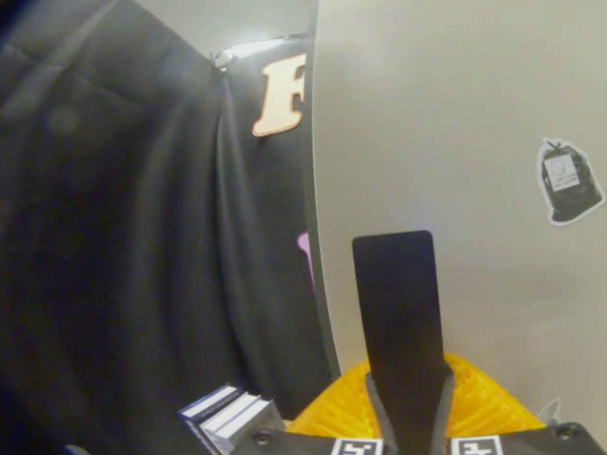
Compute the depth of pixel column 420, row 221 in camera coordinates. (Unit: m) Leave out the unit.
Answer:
0.140
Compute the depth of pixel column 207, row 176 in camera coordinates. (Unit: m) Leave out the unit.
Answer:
0.925
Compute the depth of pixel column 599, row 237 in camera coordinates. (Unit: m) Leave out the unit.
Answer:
0.107
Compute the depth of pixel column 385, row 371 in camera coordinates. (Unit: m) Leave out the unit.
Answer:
0.114
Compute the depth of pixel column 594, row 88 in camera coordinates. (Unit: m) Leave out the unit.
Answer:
0.105
